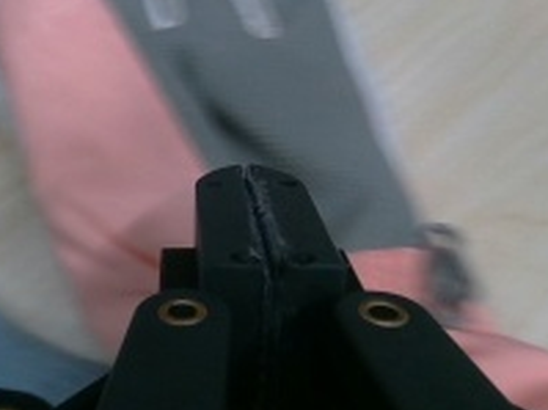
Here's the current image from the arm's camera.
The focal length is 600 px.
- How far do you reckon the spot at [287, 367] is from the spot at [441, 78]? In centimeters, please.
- 14.9 cm
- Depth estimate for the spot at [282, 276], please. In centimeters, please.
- 7.9 cm
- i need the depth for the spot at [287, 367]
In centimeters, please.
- 8.1 cm
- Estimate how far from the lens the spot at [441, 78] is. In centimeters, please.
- 20.4 cm
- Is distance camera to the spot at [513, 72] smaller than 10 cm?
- no
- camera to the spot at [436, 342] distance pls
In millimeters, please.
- 70 mm
